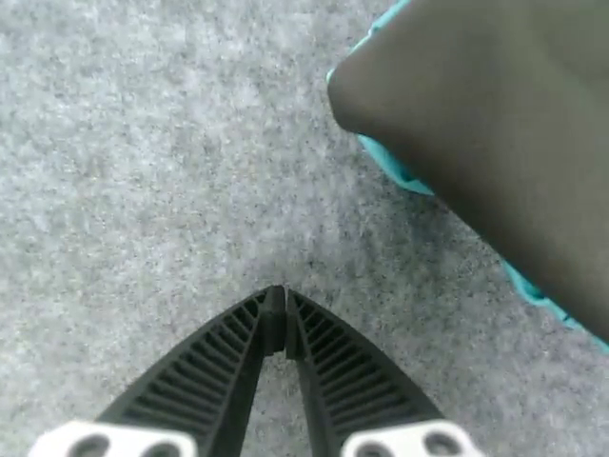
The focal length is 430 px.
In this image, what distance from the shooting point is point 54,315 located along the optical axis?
0.130m

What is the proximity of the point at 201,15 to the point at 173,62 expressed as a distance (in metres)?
0.019

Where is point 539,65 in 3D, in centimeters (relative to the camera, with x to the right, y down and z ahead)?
(4.2, -3.1, 8.1)

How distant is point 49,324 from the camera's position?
0.129 metres

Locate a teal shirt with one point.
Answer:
(390, 168)

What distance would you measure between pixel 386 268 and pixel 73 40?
0.419 feet

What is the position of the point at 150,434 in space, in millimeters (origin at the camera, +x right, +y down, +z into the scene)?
(-28, 35, 73)

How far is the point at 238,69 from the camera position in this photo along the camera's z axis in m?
0.146

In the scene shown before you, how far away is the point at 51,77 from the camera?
5.50 inches

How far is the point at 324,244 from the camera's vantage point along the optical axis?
0.140m

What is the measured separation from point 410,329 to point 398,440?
0.221 feet

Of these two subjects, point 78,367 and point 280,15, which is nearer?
point 78,367

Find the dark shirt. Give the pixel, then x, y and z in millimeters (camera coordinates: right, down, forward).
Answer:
(494,125), at (35, -20, 83)

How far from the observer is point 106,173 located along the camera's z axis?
137 mm

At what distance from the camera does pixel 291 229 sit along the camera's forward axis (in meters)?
0.140

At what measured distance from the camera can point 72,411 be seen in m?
0.126

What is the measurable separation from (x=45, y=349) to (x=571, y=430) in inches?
6.55
